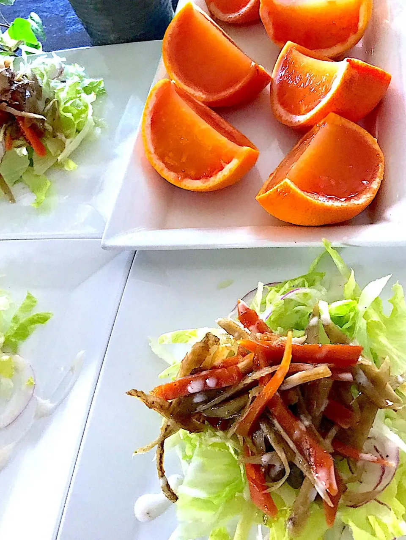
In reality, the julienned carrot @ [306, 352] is 0.8 cm wide.
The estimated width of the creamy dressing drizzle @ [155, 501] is 1.1 cm.
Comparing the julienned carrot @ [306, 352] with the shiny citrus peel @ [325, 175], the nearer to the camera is the julienned carrot.
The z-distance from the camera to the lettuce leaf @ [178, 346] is 38.0 cm.
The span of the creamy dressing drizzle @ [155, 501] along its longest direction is 2.8 cm.
